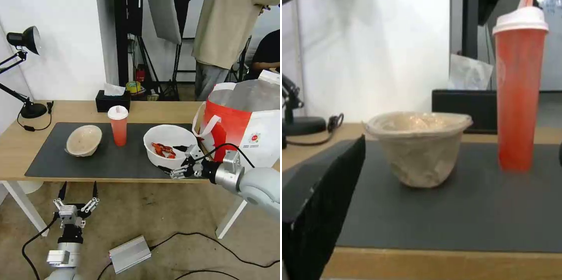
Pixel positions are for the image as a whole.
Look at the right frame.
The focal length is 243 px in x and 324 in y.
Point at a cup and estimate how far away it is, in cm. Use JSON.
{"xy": [519, 88], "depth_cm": 37.8}
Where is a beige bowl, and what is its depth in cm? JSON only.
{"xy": [419, 148], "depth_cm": 29.8}
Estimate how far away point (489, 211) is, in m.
0.29
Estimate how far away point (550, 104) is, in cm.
259.8
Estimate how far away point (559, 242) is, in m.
0.24
